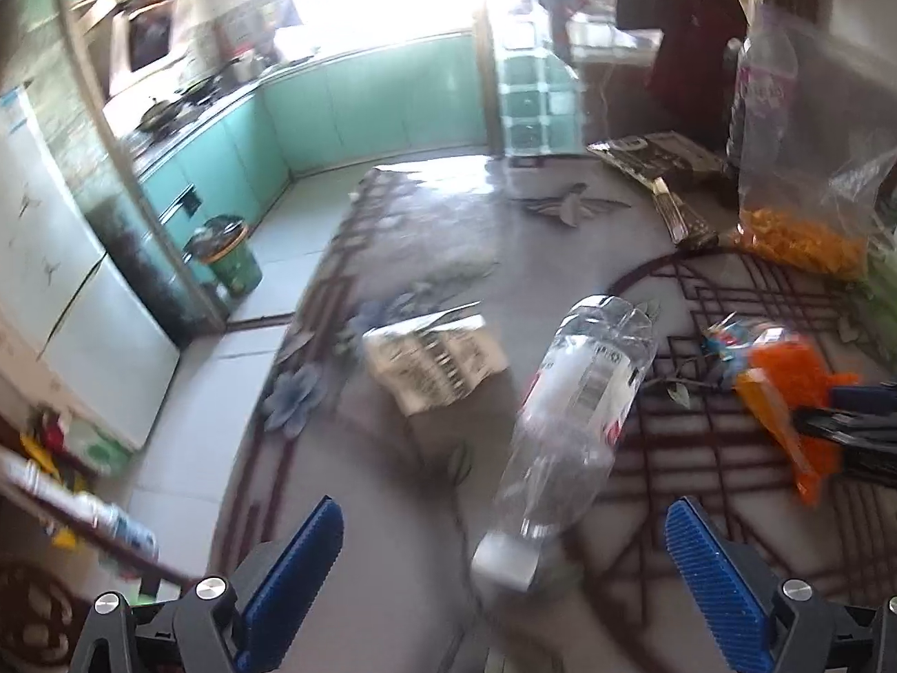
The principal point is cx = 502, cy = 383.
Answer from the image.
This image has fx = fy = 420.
Query: Roughly where is the plastic bottle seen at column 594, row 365 relative to the camera, in centimetres? Use x forward, y left, z up for the axes and give x, y, z.
Result: [22.5, -4.8, 1.1]
